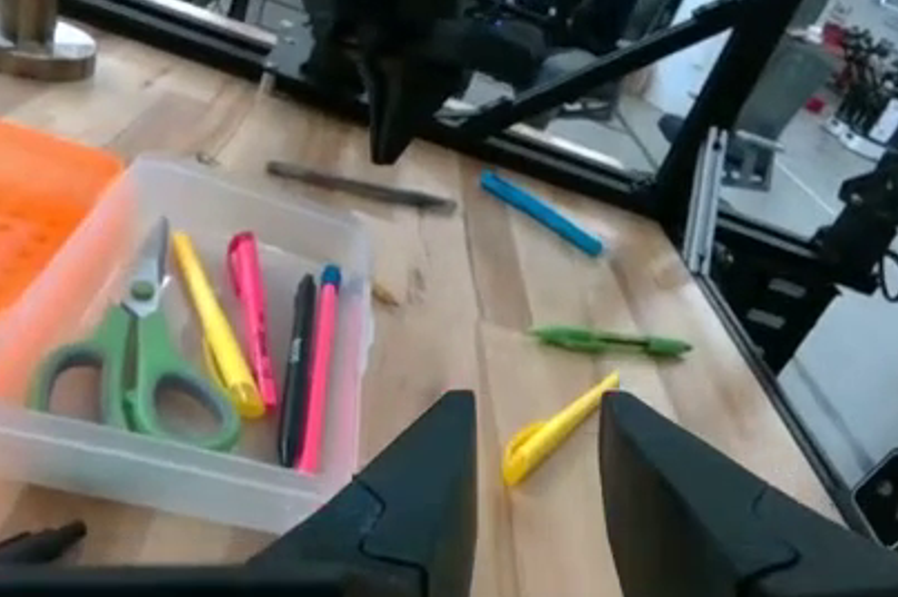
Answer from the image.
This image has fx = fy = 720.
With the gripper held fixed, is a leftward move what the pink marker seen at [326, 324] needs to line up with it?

No

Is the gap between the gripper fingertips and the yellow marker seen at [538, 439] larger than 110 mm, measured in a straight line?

Yes

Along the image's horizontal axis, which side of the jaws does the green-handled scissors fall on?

left

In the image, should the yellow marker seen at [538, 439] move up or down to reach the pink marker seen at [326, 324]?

up

